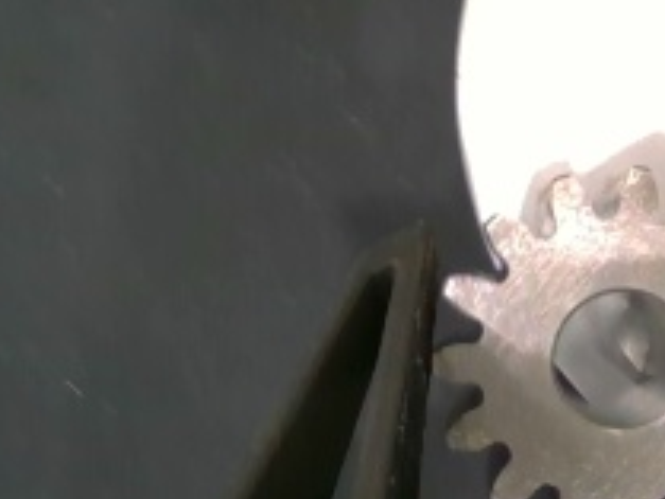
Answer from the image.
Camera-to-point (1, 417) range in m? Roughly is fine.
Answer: The estimated depth of point (1, 417) from the camera is 0.18 m.
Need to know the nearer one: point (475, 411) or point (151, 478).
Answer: Weighing point (475, 411) against point (151, 478) for camera distance, the nearer is point (475, 411).
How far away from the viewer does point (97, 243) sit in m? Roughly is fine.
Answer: From the lens, point (97, 243) is about 0.18 m away.
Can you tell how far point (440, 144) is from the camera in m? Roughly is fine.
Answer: The distance between the lens and point (440, 144) is 0.17 m.
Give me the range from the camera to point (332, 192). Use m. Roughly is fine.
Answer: The camera is separated from point (332, 192) by 0.18 m.
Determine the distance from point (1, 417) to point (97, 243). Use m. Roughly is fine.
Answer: The segment joining point (1, 417) and point (97, 243) has a length of 0.03 m.
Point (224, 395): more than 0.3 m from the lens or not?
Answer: Nope
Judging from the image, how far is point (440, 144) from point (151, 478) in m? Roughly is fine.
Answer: Point (440, 144) and point (151, 478) sit about 0.07 m from each other.
